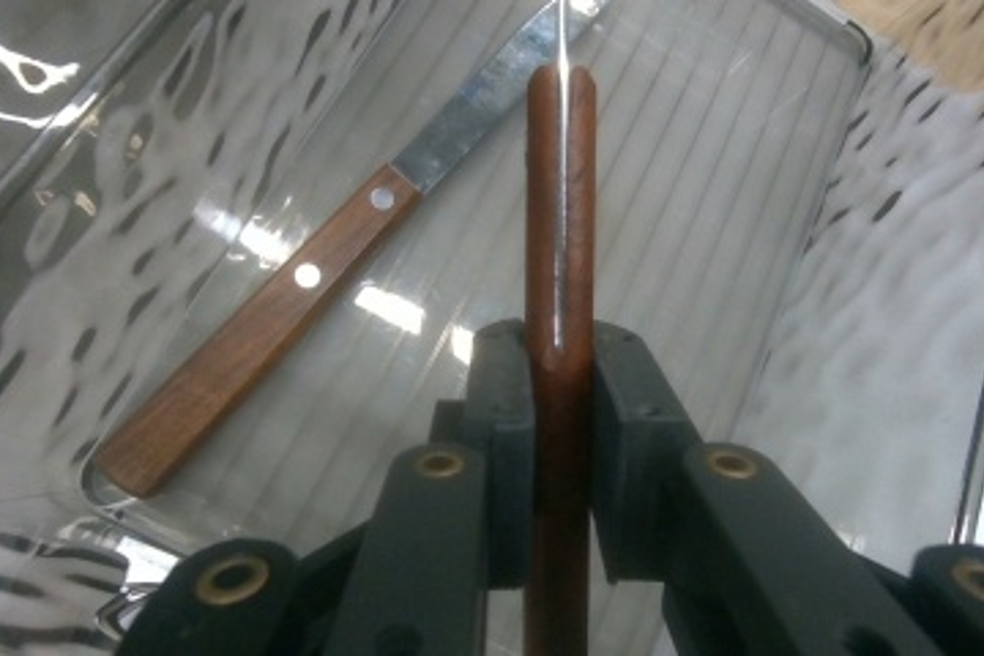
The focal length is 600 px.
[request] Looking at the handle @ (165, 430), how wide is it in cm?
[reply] 1.5 cm.
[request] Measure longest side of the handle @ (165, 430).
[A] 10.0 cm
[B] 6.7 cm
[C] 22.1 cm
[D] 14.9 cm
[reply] A
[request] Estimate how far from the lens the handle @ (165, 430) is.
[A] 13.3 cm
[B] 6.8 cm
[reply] A
